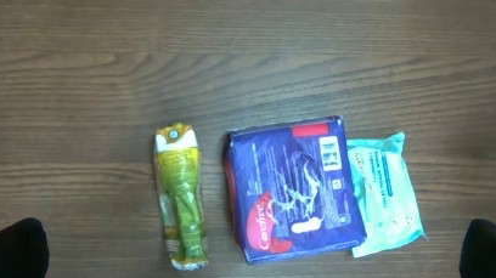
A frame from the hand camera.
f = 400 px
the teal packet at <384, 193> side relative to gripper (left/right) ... Right
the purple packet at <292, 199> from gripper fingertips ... 29.1 cm
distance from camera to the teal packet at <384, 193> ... 41.5 cm
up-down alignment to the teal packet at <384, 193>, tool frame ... Down 19.7 cm
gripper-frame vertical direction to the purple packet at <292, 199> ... Down
